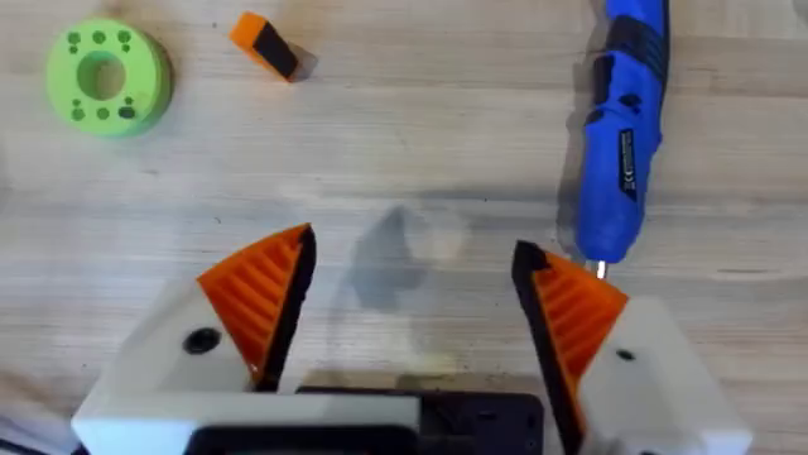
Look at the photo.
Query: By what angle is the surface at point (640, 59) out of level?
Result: 9 deg.
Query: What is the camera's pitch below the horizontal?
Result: 87 deg.
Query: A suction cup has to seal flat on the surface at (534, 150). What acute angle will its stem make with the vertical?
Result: 0 deg.
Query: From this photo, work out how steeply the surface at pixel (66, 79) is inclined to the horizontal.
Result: 1 deg.
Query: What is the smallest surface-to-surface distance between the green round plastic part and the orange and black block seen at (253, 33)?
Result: 82 mm.
